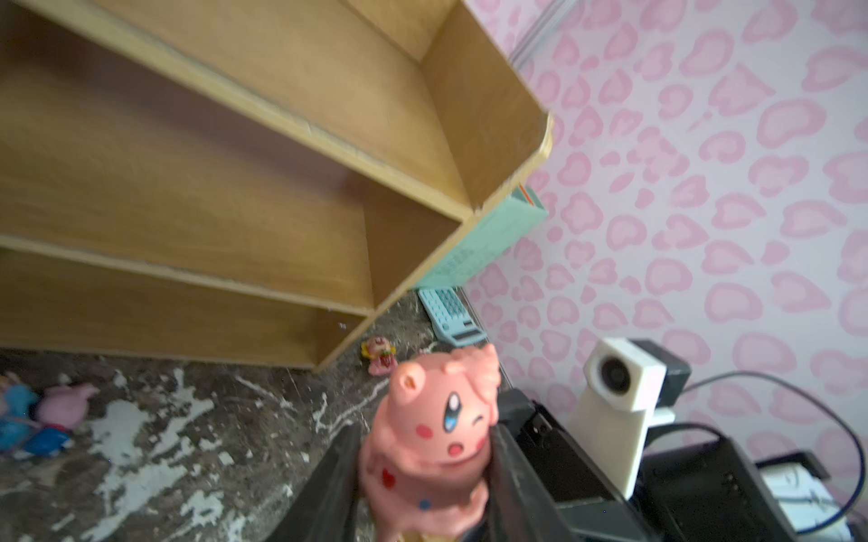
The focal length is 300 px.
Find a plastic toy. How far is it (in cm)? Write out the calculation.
Pixel: (436, 436)
Opposite edges: (366, 437), (491, 447)
Size in pixels = √((491 − 366)² + (447 − 437)²) = 125 px
True size ≈ 3.4 cm
Depth = focal length × true size / size in pixels = 300 × 3.4 / 125 = 8.2 cm
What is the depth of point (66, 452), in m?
0.26
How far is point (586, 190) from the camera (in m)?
0.68
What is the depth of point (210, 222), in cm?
26.7
